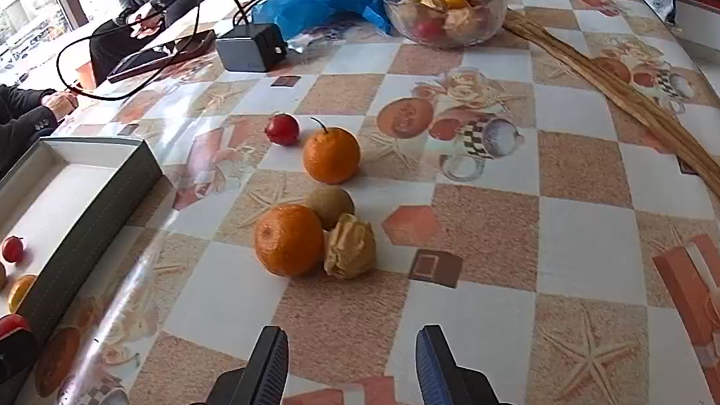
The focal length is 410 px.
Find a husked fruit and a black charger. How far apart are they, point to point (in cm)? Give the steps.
Husked fruit: pixel (350, 246), depth ≈ 19.4 cm
Black charger: pixel (250, 44), depth ≈ 36.4 cm
Difference in the image plane ≈ 21.4 cm
Depth difference = 36.4 − 19.4 = 17.0 cm
Distance = √(difference in the image plane² + depth difference²) = √(21.4² + 17.0²) = 27.3 cm
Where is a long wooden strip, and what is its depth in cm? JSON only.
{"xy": [678, 150], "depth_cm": 20.9}
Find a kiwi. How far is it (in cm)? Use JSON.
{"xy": [331, 203], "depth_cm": 21.7}
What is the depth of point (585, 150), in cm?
23.7
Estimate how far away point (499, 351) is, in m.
0.169
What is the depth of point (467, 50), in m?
0.346
